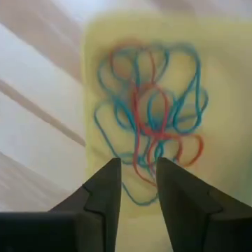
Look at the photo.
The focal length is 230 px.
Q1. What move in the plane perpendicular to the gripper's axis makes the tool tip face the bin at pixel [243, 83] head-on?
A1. 113 mm to the right / 18 mm up

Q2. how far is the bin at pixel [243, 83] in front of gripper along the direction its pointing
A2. Roughly 129 mm

